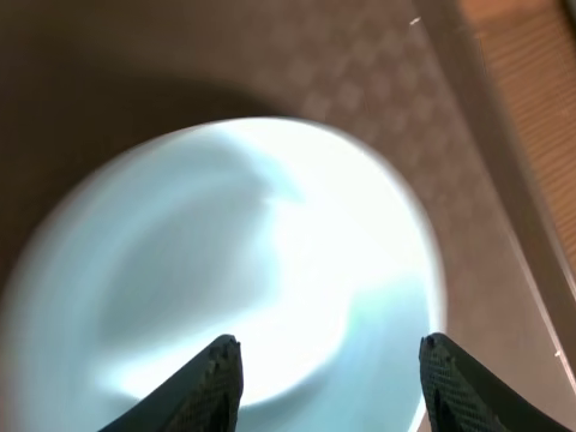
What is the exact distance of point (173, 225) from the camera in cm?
15.5

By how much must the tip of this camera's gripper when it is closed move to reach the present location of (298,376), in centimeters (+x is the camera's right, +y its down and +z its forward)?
(-0.4, 3.2, 6.6)

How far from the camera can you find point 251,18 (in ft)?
0.573

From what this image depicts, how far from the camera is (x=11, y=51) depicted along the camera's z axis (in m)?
0.151

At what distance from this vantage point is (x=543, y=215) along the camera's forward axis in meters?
0.194

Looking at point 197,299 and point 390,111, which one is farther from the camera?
point 390,111

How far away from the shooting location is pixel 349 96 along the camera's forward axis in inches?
7.18

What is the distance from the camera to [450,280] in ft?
0.606

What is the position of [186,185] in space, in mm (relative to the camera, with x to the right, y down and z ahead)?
(-39, -12, 155)

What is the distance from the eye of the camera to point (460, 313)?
0.604 ft

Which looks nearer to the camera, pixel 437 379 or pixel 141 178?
pixel 437 379

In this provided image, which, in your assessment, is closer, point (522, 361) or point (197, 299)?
point (197, 299)

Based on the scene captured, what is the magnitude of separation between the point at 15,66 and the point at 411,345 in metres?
0.182

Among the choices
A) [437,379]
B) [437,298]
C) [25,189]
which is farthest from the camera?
[437,298]

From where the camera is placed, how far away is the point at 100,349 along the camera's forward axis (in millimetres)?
147

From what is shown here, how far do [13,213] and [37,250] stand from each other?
0.050ft

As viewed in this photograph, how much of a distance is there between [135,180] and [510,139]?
0.183 meters

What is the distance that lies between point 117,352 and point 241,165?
8.3 cm

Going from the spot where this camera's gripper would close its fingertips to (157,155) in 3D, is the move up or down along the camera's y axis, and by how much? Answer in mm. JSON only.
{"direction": "up", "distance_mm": 57}

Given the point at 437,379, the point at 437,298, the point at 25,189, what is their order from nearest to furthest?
the point at 437,379 < the point at 25,189 < the point at 437,298

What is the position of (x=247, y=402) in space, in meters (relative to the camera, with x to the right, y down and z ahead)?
(-0.015, 0.074, 0.155)

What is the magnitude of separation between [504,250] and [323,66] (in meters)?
0.132

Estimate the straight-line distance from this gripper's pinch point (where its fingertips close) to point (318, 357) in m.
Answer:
0.073

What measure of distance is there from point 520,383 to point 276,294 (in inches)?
5.42

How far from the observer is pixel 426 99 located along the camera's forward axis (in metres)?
0.193

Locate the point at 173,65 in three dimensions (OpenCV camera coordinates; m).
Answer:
(-0.046, -0.062, 0.164)

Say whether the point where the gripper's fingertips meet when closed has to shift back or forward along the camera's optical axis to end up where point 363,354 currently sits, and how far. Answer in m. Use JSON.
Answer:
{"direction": "forward", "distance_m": 0.065}
